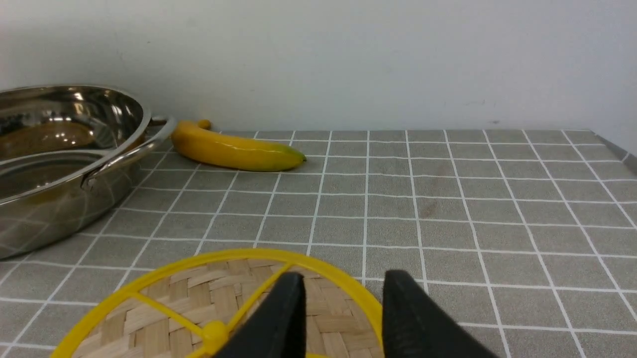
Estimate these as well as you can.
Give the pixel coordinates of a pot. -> <49, 213>
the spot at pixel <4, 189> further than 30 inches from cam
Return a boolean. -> False
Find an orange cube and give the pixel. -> No orange cube visible
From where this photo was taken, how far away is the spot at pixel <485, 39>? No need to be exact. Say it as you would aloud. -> Twenty inches
